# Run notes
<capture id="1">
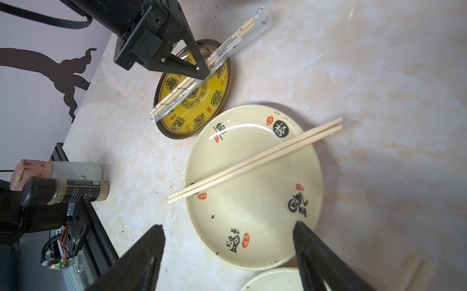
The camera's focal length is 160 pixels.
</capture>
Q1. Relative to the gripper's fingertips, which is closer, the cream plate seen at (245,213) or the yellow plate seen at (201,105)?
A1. the cream plate

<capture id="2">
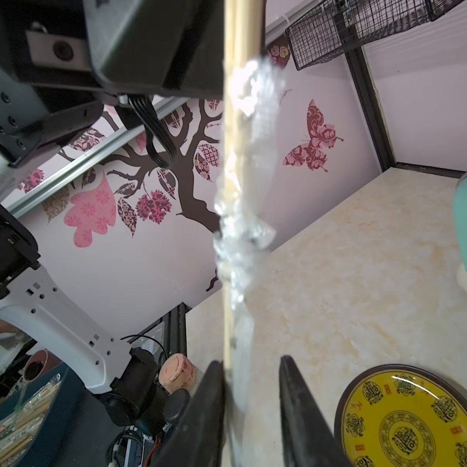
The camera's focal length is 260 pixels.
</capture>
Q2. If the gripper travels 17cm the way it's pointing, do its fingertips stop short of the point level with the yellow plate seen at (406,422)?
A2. no

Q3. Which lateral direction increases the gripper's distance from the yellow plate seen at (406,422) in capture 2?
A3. left

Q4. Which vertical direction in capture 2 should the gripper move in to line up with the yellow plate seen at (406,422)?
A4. down

